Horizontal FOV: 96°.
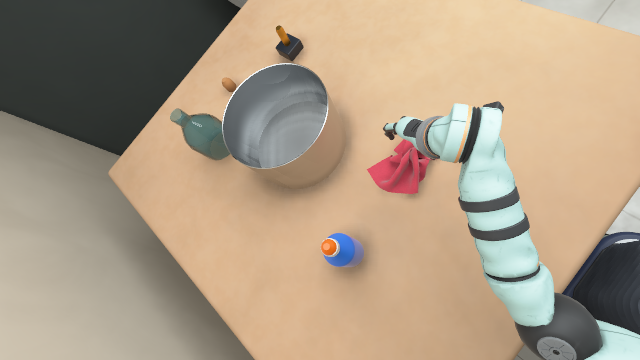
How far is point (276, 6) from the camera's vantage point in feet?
3.210

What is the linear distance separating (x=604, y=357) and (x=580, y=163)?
0.393m

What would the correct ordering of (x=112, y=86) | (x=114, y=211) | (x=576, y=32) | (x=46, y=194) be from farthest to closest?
(x=112, y=86)
(x=114, y=211)
(x=46, y=194)
(x=576, y=32)

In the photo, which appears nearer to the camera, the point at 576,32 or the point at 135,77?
the point at 576,32

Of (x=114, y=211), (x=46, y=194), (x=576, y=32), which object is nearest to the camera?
(x=576, y=32)

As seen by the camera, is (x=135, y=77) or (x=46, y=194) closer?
(x=46, y=194)

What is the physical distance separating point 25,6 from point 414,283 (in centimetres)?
197.4

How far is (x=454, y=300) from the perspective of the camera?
0.586 meters

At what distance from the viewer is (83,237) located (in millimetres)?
1056

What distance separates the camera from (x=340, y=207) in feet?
2.340

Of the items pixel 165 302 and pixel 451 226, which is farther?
pixel 165 302

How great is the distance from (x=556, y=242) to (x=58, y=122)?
7.507 feet

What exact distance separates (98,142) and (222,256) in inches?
66.04

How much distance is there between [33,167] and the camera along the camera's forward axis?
4.010ft

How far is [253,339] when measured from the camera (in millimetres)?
688

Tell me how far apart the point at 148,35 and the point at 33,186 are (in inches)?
43.46

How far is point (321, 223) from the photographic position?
0.717m

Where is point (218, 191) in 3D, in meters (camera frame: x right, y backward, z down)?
(-0.293, -0.838, 0.033)

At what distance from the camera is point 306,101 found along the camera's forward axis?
825mm

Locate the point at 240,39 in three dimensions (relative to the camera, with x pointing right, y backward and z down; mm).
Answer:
(-270, -987, -478)

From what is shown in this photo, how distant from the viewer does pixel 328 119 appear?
61.1 cm

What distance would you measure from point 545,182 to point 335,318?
0.527 meters

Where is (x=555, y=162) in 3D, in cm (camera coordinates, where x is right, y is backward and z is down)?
(48.7, -60.0, -3.6)
